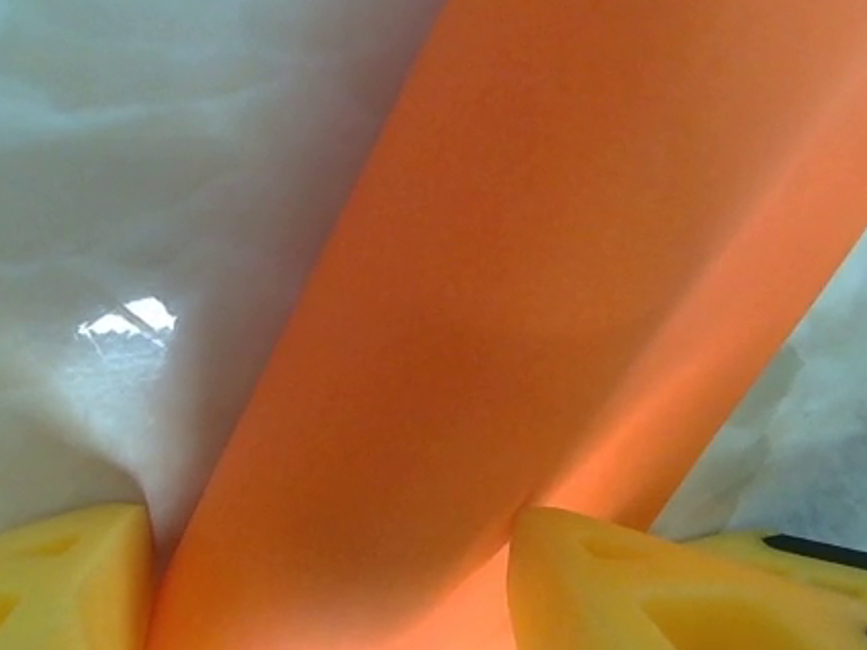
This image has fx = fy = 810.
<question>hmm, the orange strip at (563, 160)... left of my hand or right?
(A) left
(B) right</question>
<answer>(B)</answer>
